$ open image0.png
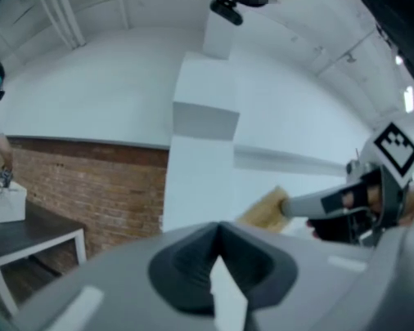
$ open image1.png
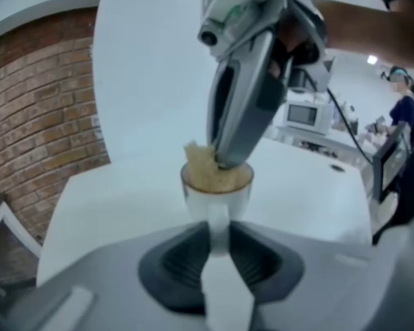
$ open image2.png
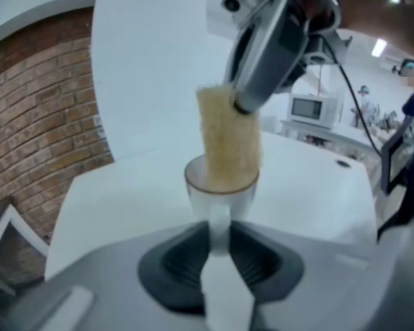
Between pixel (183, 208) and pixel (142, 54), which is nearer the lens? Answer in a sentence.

Between pixel (142, 54) and pixel (183, 208), the lens is nearest to pixel (183, 208).

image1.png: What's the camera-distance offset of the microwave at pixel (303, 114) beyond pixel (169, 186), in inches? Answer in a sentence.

The depth gap between pixel (169, 186) and the farther microwave at pixel (303, 114) is 17.6 in.

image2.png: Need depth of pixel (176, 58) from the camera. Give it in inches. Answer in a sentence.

Seen from the camera, pixel (176, 58) lies at a depth of 13.5 in.

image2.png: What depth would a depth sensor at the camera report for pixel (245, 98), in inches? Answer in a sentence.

Pixel (245, 98) is at a depth of 2.9 in.

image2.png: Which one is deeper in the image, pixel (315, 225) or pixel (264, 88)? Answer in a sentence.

Out of pixel (264, 88) and pixel (315, 225), the one further from the camera is pixel (315, 225).

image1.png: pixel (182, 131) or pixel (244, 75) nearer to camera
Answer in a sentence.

Measured from the camera, the closer of pixel (182, 131) and pixel (244, 75) is pixel (244, 75).

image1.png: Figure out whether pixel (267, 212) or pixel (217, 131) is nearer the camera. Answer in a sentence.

Of pixel (217, 131) and pixel (267, 212), the camera is closer to pixel (217, 131).

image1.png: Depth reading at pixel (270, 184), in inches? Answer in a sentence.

Pixel (270, 184) appears at a camera distance of 9.9 in.

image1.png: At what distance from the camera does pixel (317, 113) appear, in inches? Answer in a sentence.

Measured from the camera, pixel (317, 113) is 24.2 in away.

